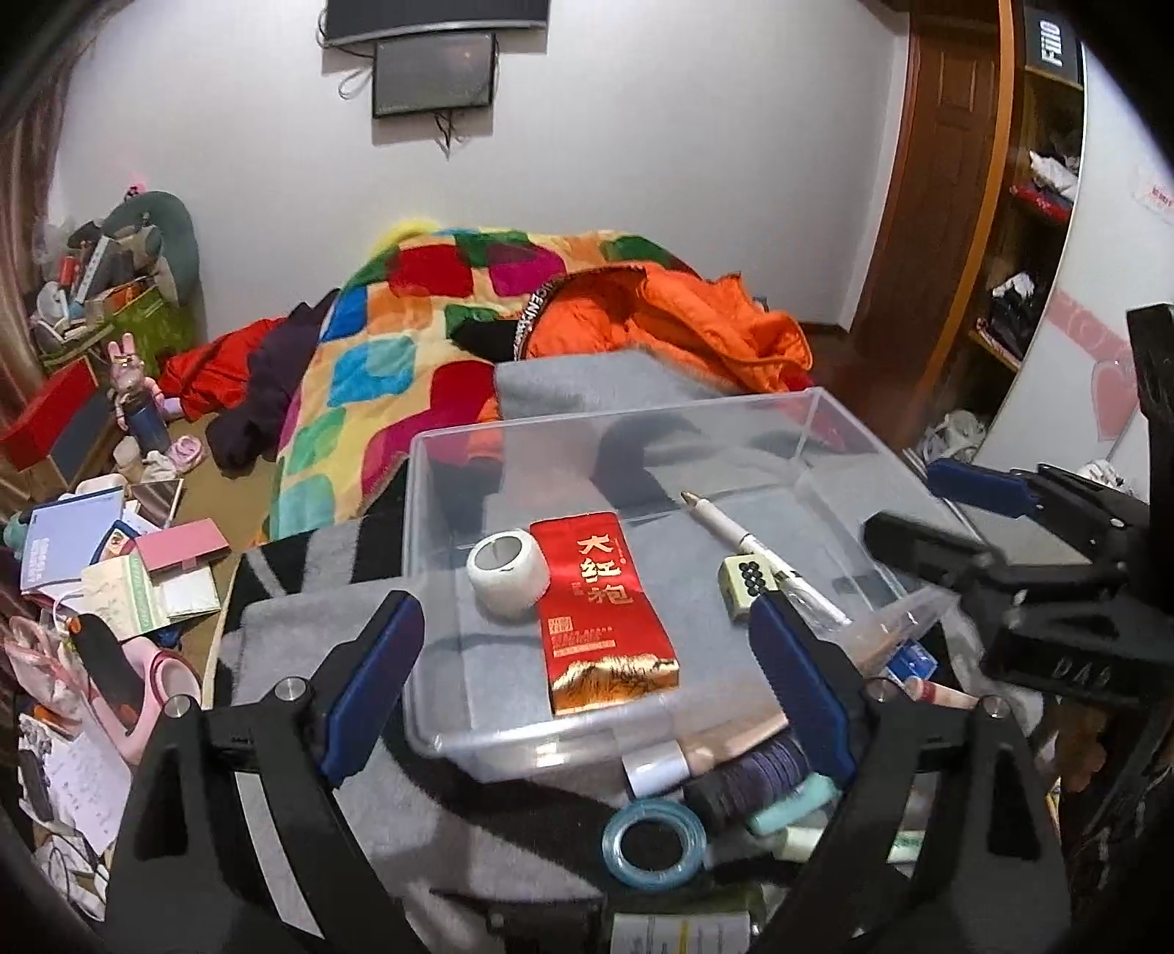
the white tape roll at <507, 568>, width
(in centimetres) 3.9 centimetres
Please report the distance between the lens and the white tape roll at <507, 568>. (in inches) 8.1 inches
